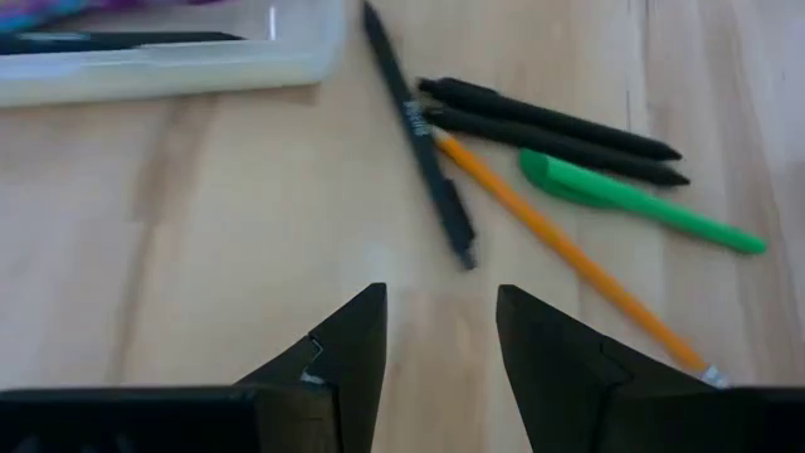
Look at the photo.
Query: Excluding the object nearer the left edge of the view, which one remains, the green pen at column 642, row 201 or the black pen at column 419, row 123?
Result: the green pen
Query: Panning which way, right or left, would be sensible if you want the orange pencil at column 566, row 247 centred in the shot?
Result: right
Query: Turn the picture a quarter turn clockwise: would the black pen at column 419, row 123 be below or above the orange pencil at column 566, row 247?
Result: above
Query: Would a line sliding down from the top of the photo reach the green pen at column 642, row 201 before the black pen at column 419, row 123?
Result: no
Query: Dragging the green pen at column 642, row 201 to the right in the image: away from the centre or toward the centre?
Result: away from the centre
